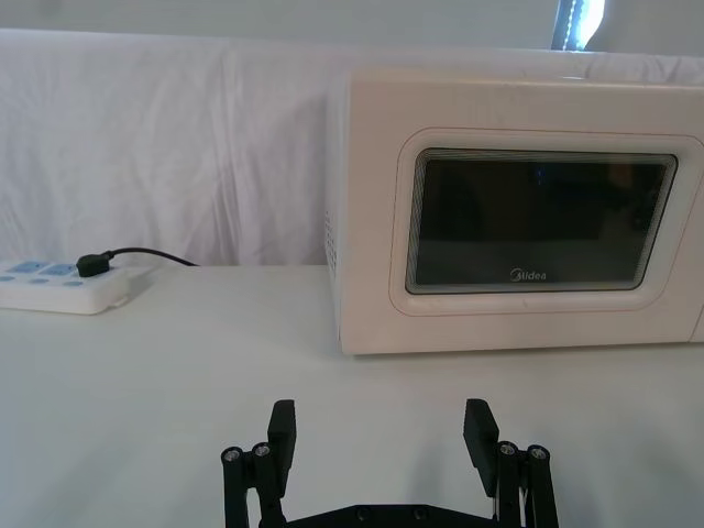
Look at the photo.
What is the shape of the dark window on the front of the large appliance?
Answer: The dark window is rectangular.
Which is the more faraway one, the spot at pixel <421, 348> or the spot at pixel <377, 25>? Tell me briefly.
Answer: The more distant is the spot at pixel <377, 25>.
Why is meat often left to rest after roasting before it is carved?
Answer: Resting allows the juices to redistribute, so that less liquid is lost when the meat is carved.
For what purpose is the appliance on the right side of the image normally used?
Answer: It is normally used to heat or cook food quickly.
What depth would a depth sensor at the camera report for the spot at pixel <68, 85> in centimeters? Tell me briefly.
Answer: Depth: 58.5 cm.
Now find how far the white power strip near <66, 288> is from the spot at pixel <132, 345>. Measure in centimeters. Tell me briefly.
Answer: Estimated: 12.4 cm.
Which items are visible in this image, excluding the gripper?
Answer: Microwave, power strip, black plug with cord, white cloth, white tabletop
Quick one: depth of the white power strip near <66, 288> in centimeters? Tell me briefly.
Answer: Somewhere near 47.5 cm.
